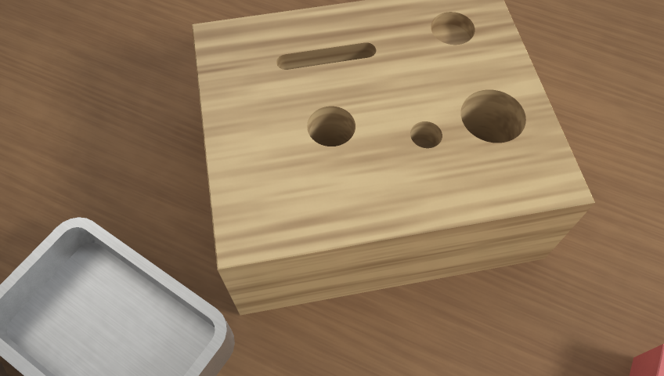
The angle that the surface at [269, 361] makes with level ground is 0°.
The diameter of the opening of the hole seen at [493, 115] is 3.0 cm.
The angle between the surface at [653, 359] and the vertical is 0°.
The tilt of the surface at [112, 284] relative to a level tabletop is 0°.
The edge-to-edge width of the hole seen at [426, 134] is 1.4 cm.
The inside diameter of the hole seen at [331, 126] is 2.2 cm.
